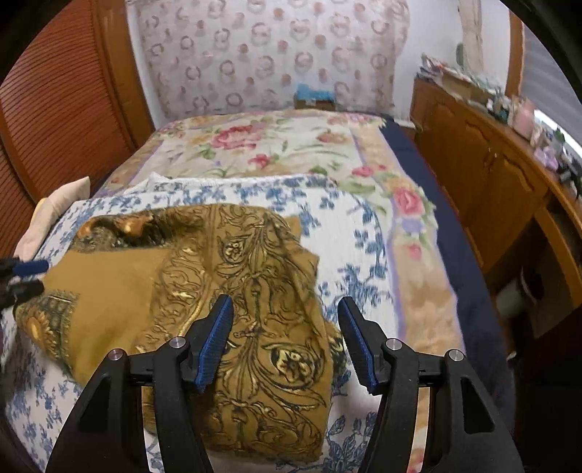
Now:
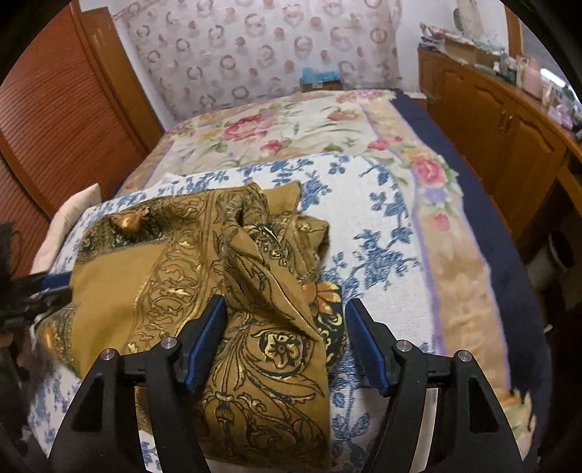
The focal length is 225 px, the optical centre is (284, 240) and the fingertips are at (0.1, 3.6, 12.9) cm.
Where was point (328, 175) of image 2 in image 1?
[319, 209]
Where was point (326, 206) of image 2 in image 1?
[315, 239]
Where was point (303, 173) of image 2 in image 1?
[296, 205]
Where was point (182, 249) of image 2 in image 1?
[186, 256]
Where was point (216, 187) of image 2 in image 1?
[212, 205]
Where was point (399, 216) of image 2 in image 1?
[378, 254]
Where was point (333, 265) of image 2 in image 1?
[318, 292]
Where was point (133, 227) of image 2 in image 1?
[136, 233]
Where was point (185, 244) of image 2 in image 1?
[189, 251]
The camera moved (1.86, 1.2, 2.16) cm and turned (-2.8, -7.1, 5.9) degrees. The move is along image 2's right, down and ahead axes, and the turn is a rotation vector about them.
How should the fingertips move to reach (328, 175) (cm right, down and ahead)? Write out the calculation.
Match in image 1: (319, 209)
Lens distortion: too large to triangulate
Depth ≈ 19.6 cm
Right of the camera ≈ 4.1 cm
Down from the camera ≈ -5.9 cm
Offset = (right, down, depth) − fingertips = (4.1, -5.9, 19.6) − (0.1, 3.6, 12.9) = (4.0, -9.5, 6.7) cm
Is that point where the fingertips would close? no
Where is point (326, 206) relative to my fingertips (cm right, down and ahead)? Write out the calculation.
Match in image 1: (315, 239)
Lens distortion: small
Corrected for the turn = (315, 239) rotated by (2.8, 7.1, -5.9) degrees = (343, 223)
Disparity in x = 343 − 326 = 17 px
Pixels from centre = 343 − 284 = 59 px
Depth = (focal length × move right − pixels from centre × move ahead) ÷ disparity = (225 × 1.86 − 59 × 2.16) ÷ 17 = (418.5 − 127.44) ÷ 17 = 291.06 ÷ 17 = 17.1 cm
Right of the camera ≈ 3.3 cm
Down from the camera ≈ -2.7 cm
Offset = (right, down, depth) − fingertips = (3.3, -2.7, 17.1) − (0.1, 3.6, 12.9) = (3.2, -6.3, 4.2) cm
Is that point where the fingertips would close? no
